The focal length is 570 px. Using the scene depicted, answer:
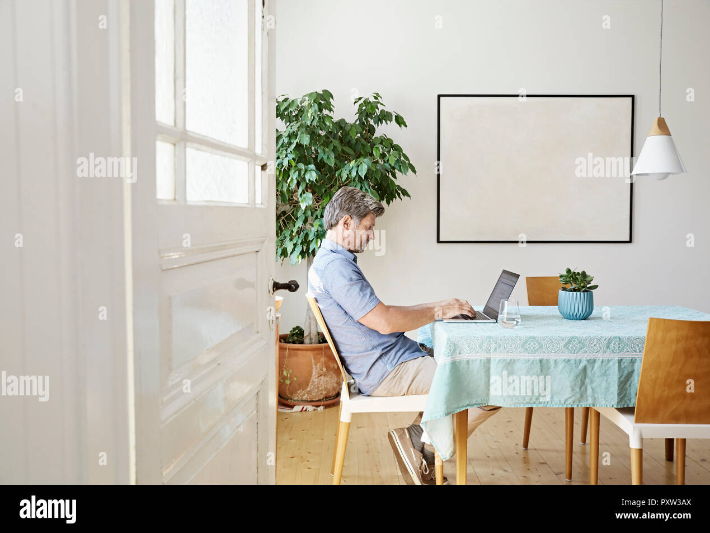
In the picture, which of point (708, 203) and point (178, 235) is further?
point (708, 203)

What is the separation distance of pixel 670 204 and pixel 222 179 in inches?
160

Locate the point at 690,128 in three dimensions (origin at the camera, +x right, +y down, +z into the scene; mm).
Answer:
(2489, -1022, 4191)

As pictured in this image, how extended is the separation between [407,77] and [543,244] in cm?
159

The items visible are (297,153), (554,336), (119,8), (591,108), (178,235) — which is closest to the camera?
(119,8)

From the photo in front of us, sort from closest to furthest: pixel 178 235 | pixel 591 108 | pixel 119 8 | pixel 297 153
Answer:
pixel 119 8
pixel 178 235
pixel 297 153
pixel 591 108

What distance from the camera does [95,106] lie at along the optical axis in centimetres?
67

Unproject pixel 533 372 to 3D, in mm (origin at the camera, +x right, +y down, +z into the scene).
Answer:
(673, 398, 2132)

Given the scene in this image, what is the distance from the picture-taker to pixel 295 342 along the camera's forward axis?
3840 millimetres

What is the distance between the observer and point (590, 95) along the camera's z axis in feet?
13.5

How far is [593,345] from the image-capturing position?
2.13 metres

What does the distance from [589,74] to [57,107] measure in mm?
4233

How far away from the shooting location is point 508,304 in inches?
89.8

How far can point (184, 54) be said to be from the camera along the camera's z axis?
0.95 m

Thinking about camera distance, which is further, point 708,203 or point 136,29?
point 708,203

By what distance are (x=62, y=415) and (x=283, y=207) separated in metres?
3.23

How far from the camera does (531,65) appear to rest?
4.11m

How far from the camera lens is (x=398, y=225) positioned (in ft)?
13.7

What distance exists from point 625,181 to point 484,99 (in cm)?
121

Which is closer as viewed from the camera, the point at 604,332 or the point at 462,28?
the point at 604,332

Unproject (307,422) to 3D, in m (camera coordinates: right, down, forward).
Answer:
(-0.29, 0.95, 3.45)

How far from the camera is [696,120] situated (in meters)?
4.19

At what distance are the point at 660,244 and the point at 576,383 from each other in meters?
2.65
